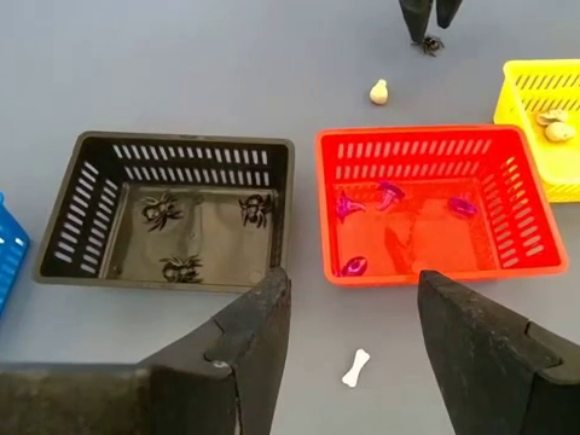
Q: From this vantage point, how far off is pixel x=329, y=91?
A: 36.8 cm.
Q: From this vantage point, how far off is pixel x=453, y=306?
A: 7.8 cm.
Q: From this vantage point, how far off is pixel x=132, y=326?
A: 28.1 cm.
